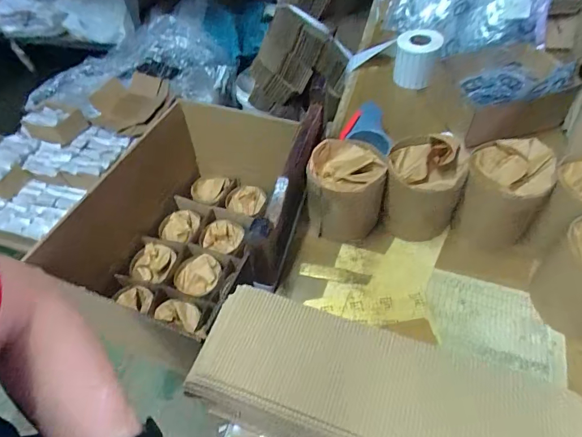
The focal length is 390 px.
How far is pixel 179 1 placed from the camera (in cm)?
175.3

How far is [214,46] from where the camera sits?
1.788 metres

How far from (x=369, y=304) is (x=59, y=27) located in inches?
99.11

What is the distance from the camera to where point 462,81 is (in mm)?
705

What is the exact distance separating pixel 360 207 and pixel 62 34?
2408 millimetres

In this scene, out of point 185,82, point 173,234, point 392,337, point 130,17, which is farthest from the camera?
point 130,17

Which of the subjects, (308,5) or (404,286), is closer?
(404,286)

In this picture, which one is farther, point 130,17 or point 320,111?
point 130,17

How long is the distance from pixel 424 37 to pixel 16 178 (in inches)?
66.43

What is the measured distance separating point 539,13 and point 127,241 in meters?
1.049

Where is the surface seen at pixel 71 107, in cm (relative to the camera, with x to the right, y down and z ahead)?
(-97.2, -49.0, 174.3)

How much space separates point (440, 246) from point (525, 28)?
0.558 metres

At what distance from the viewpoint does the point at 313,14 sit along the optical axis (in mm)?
1206

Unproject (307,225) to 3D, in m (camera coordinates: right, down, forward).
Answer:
(0.025, 0.010, 0.595)

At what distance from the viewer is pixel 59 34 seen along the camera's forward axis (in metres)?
2.241

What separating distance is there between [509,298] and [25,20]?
2.804 meters

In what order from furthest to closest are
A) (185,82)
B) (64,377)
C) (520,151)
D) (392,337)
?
(185,82)
(520,151)
(392,337)
(64,377)

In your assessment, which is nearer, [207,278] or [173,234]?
[207,278]

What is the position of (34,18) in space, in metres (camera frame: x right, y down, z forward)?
(-1.455, -1.129, 2.229)

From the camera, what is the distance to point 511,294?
20.52 inches

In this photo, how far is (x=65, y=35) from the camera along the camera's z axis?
2241 millimetres

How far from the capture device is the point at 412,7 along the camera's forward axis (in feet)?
3.123

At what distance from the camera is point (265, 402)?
0.405m
